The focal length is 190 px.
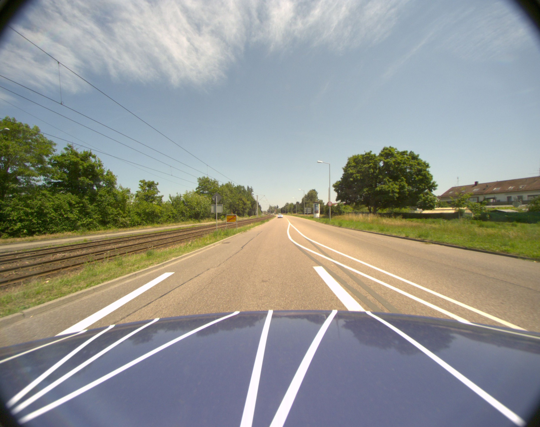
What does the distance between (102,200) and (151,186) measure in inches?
393

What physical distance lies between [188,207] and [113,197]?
614 inches

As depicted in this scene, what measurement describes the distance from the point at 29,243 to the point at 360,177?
42.3m

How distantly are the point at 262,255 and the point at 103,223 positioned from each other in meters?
22.3

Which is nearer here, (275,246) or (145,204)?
(275,246)

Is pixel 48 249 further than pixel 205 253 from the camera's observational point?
Yes

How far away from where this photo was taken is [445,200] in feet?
183

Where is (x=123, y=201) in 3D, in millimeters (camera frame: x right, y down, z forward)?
(-17796, -1664, 22837)

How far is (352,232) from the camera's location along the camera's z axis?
1546 cm

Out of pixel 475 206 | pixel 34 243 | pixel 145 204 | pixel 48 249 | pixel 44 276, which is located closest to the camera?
pixel 44 276

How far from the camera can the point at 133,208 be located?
79.3 ft

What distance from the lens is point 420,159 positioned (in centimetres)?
3593

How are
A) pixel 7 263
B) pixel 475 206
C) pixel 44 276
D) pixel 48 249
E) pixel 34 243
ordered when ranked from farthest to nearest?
1. pixel 475 206
2. pixel 34 243
3. pixel 48 249
4. pixel 7 263
5. pixel 44 276

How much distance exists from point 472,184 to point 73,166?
308 ft

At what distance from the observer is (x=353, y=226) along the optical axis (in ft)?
60.9

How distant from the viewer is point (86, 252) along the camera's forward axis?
9559mm

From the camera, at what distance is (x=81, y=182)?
57.9 feet

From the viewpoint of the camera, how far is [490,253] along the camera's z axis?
7334 mm

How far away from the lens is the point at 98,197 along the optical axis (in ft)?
63.0

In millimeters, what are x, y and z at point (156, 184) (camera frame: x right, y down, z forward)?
(-17815, -4868, 29609)

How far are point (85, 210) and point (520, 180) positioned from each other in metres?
90.1

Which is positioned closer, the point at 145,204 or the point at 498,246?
the point at 498,246

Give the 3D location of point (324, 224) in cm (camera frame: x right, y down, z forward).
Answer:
(721, 113, 2552)
